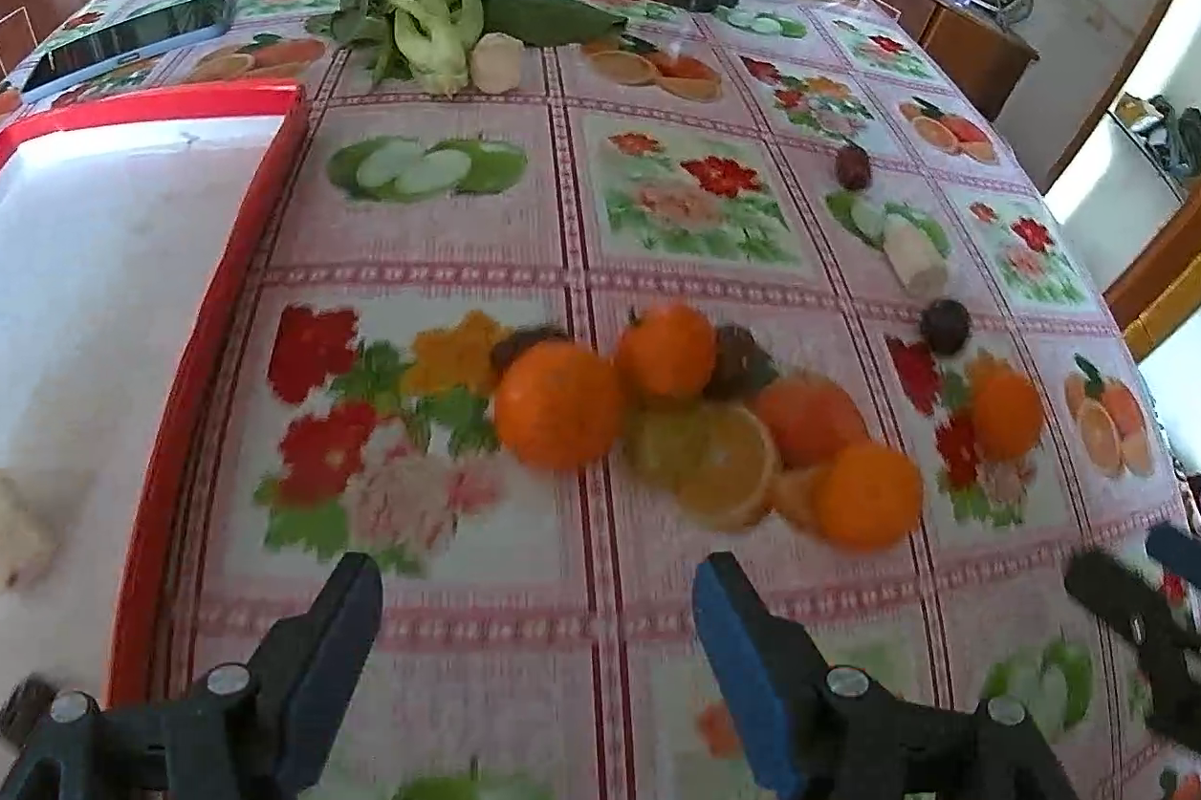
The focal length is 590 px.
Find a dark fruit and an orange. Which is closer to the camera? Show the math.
Dark fruit: pixel (945, 322), depth ≈ 21.1 cm
Orange: pixel (556, 395), depth ≈ 15.4 cm
Depths: 15.4 < 21.1
Answer: orange
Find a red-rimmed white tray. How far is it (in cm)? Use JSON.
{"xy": [47, 335], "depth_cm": 17.4}
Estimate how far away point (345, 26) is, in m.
0.278
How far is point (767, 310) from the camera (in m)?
0.219
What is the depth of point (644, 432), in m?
0.167
